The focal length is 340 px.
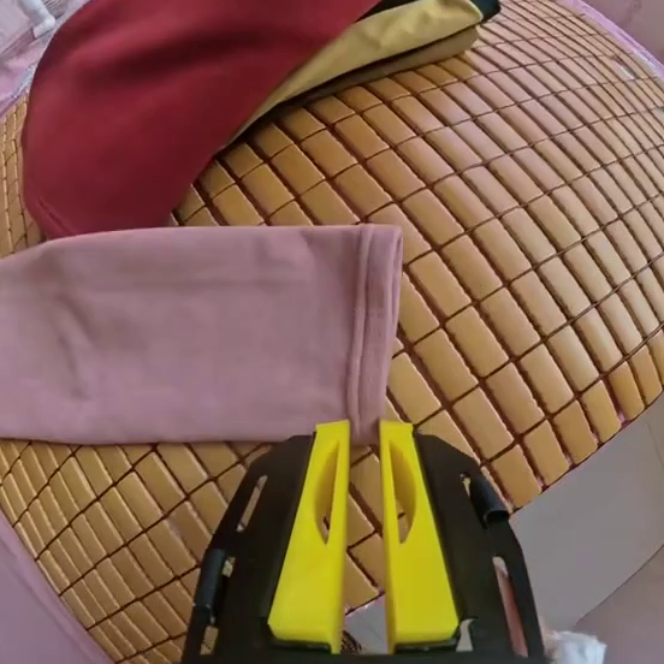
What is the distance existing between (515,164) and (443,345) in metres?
0.14

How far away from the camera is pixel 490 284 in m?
0.18

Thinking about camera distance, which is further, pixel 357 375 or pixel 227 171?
pixel 227 171

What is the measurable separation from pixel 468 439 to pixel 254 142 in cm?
23.1

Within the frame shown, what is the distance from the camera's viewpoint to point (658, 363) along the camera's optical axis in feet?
0.51

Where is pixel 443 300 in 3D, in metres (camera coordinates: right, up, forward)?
(0.059, 0.019, 0.177)

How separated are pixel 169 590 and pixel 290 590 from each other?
188 millimetres

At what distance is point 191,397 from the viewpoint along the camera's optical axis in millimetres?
179

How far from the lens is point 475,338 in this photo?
17.1 centimetres

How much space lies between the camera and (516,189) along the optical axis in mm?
189

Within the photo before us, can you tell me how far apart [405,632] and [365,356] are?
131 millimetres

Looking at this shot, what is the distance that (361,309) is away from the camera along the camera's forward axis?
0.558 ft

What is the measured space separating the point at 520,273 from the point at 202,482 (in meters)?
0.22

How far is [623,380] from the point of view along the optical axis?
0.507 ft

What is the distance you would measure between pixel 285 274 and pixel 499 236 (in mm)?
122

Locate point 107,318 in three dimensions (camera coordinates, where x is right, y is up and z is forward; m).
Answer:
(-0.136, 0.016, 0.184)

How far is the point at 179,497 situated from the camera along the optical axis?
0.579 ft

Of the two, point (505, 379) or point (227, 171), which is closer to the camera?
point (505, 379)

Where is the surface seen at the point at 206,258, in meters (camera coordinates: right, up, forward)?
(-0.066, 0.041, 0.176)

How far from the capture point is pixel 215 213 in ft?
0.69
